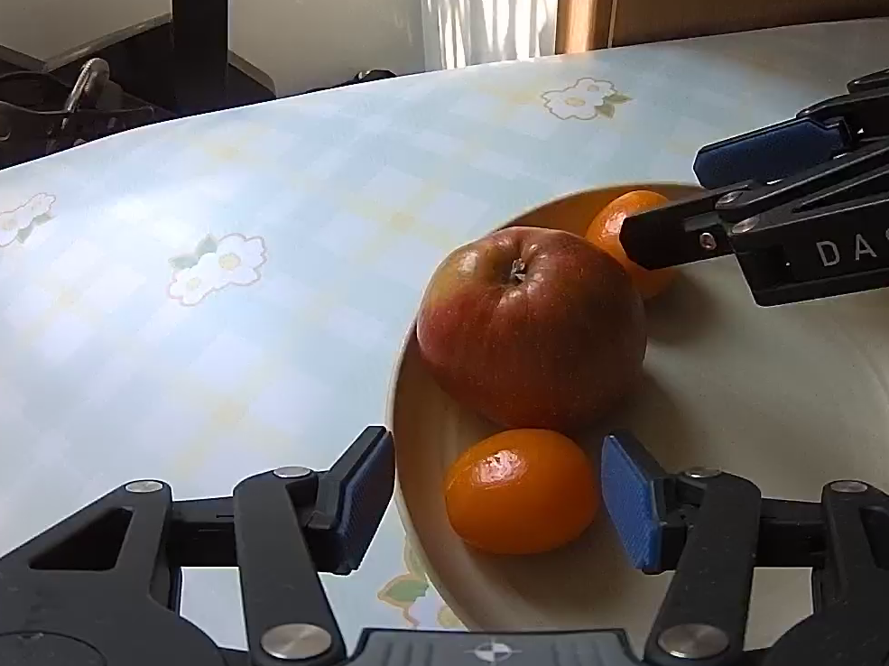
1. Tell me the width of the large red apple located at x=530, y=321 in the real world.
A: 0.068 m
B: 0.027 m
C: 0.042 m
A
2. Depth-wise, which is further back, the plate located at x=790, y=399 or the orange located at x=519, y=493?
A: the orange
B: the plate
B
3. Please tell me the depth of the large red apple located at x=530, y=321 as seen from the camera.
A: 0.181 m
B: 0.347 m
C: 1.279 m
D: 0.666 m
A
